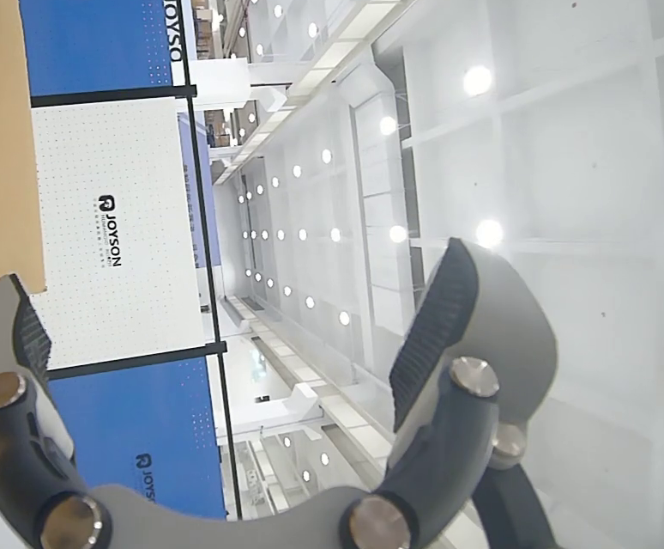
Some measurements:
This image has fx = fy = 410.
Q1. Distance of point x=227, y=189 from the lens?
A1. Roughly 1228.2 centimetres.

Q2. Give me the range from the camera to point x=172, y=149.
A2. About 219.0 centimetres.

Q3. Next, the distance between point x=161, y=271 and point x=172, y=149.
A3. Best guess: 70.9 centimetres.

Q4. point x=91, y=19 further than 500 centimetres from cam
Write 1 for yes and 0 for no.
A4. 0

